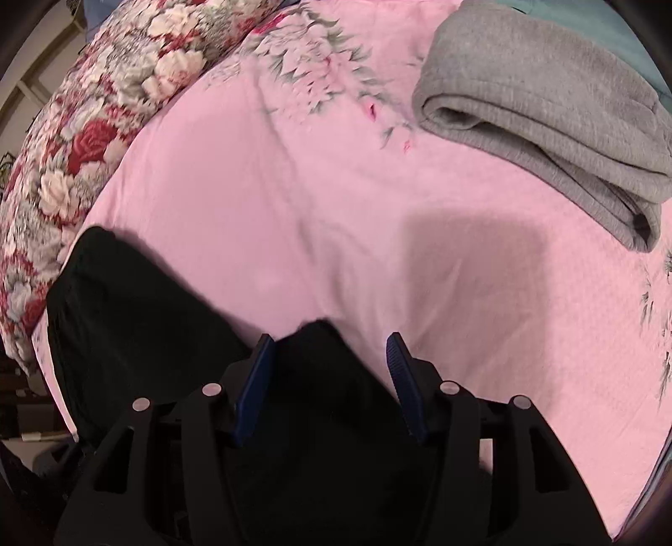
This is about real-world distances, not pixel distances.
Q: Measure pixel <544, 256> to pixel <412, 119>, straight line. Tell me briefly.
A: About 14.1 centimetres.
Q: Checking: how far is pixel <412, 119> from my camera right now? Tell me briefly.
A: 16.8 centimetres, roughly.
Q: Which one's further back, pixel <346, 100> or pixel <544, 256>? Tell me briefly.
A: Pixel <346, 100> is deeper.
Q: Is pixel <510, 242> farther from the camera than pixel <484, 421>? True or false?
A: True
Q: Report the point-to-point distance between pixel <510, 242> and pixel <245, 156>. Tell me briefly.
A: It's about 20.2 centimetres.
